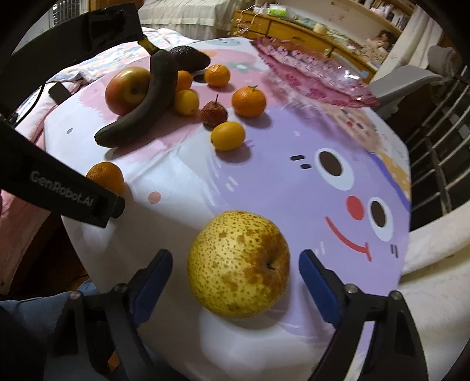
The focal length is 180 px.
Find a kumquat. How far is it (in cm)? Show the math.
Position in the image: (228, 135)
Edges: (211, 142), (245, 130)
Span in the image = √((245 - 211)² + (142 - 130)²) = 36 px
Actual span ≈ 3.6 cm
Depth = focal length · actual span / span in the image = 180 · 3.6 / 36 = 18.0 cm
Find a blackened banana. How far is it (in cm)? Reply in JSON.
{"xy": [138, 114], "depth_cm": 15.8}
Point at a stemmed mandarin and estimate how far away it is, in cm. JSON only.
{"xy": [248, 101], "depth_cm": 19.1}
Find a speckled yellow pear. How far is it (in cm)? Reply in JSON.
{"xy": [238, 264], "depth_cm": 8.6}
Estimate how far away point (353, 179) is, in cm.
20.7
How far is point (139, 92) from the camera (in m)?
0.162
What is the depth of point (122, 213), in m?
0.142
